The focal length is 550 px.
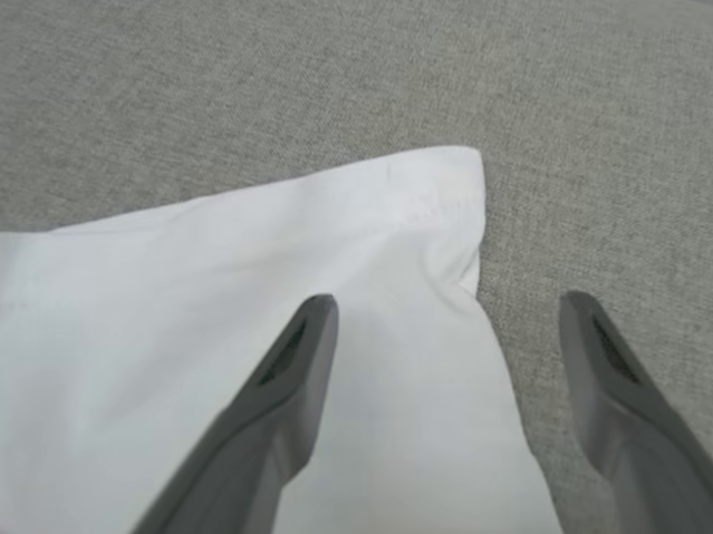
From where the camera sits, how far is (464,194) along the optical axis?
0.132 metres

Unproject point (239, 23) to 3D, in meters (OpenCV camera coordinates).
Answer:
(-0.035, -0.073, 0.169)

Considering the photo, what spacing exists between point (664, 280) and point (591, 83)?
64 mm

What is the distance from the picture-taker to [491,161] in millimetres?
142

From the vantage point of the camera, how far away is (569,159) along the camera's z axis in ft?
0.459

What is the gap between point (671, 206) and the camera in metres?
0.132

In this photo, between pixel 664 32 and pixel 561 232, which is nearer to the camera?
pixel 561 232

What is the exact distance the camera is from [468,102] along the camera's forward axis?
0.494 ft

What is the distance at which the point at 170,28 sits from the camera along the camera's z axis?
6.70 inches

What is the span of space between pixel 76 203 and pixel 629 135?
14.5cm

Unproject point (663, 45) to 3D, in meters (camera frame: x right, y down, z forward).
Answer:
(0.094, -0.069, 0.156)

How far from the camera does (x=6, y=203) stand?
14.9 centimetres

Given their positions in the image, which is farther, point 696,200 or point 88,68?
point 88,68

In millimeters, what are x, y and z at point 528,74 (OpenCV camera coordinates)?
(50, -57, 154)

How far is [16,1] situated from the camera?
0.181m

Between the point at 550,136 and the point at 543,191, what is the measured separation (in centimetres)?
1.8

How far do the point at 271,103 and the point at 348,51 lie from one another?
28 mm

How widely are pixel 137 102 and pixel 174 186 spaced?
0.102 feet

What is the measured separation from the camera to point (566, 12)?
0.164m

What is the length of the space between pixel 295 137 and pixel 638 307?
0.097 meters
